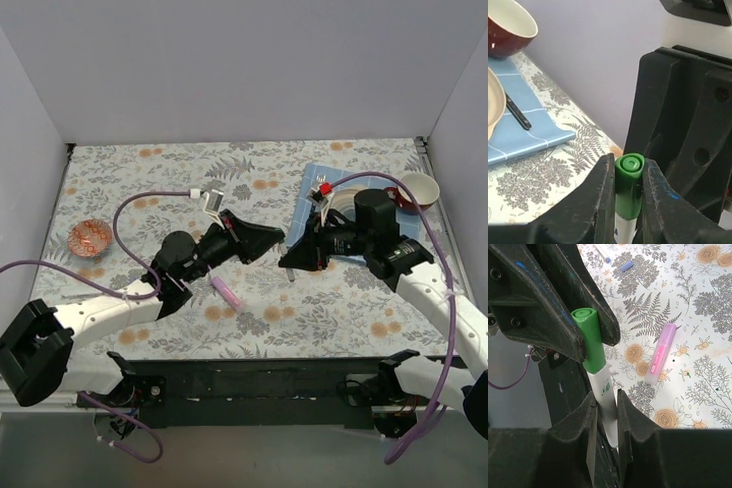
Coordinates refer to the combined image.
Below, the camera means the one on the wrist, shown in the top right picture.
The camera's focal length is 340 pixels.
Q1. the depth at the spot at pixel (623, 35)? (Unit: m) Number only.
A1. 0.666

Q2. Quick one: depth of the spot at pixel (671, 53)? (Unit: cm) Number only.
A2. 18.9

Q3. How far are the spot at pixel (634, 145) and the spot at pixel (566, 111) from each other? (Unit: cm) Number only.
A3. 48.1

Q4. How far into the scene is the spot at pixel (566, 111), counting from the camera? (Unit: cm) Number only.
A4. 66.3

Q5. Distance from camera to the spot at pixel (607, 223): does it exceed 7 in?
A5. No.

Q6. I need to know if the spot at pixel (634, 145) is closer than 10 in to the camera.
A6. Yes.

